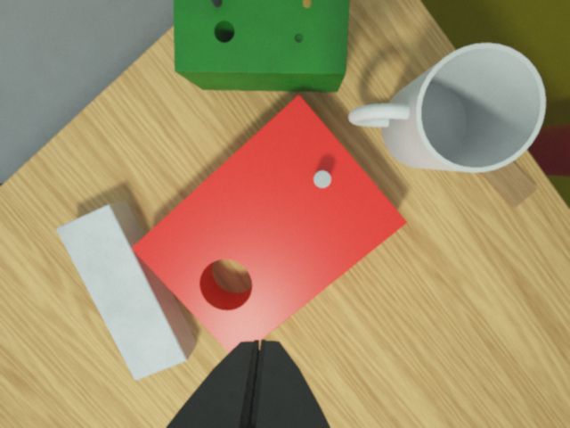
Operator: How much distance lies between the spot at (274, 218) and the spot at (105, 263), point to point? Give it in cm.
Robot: 17 cm.
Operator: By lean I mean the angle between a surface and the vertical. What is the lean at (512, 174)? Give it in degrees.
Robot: 90°.
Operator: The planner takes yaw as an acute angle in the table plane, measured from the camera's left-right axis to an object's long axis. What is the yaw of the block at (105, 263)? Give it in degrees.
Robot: 66°.
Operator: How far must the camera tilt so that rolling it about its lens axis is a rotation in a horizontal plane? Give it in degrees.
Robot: 9°.
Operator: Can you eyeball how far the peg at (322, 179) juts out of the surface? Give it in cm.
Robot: 2 cm.
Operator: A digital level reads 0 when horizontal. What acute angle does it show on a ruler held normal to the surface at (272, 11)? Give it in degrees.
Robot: 90°.
